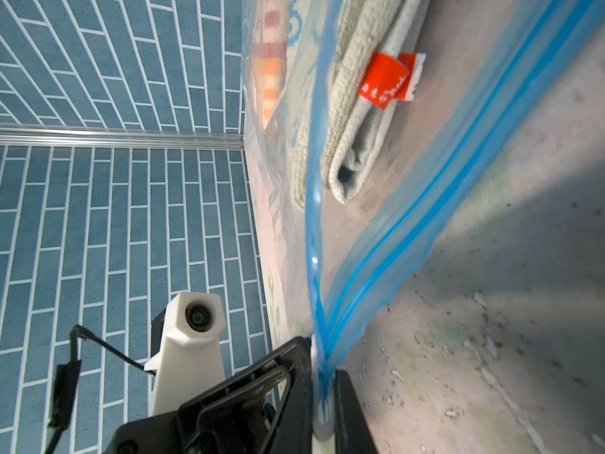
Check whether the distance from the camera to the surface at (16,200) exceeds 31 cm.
Yes
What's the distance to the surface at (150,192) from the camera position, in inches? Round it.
The surface at (150,192) sits about 27 in away.
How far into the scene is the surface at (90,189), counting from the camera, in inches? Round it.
I'd say 26 in.
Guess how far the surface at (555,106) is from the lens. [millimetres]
67 mm from the camera.
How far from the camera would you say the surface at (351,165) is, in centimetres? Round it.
It's roughly 12 cm from the lens.
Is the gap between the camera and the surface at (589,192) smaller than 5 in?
Yes
